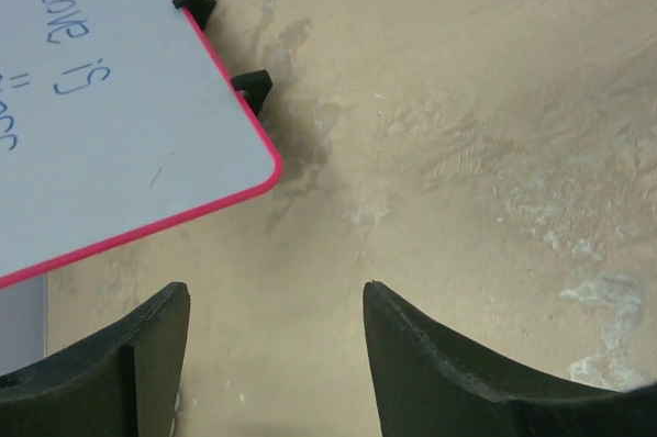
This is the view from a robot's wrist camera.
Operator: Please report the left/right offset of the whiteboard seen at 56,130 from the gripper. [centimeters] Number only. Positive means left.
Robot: +17.0
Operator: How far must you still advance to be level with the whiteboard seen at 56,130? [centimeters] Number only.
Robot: 21.3
